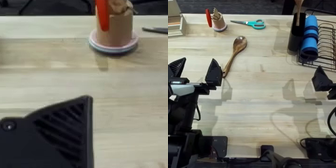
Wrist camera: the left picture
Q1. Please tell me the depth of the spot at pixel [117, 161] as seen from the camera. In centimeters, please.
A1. 37.5 centimeters

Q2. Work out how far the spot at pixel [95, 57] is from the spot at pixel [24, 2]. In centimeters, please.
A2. 239.0 centimeters

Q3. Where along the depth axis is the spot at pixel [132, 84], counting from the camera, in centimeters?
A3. 48.6 centimeters

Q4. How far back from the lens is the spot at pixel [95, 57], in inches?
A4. 21.3 inches

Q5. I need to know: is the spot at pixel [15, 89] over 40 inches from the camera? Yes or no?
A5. no

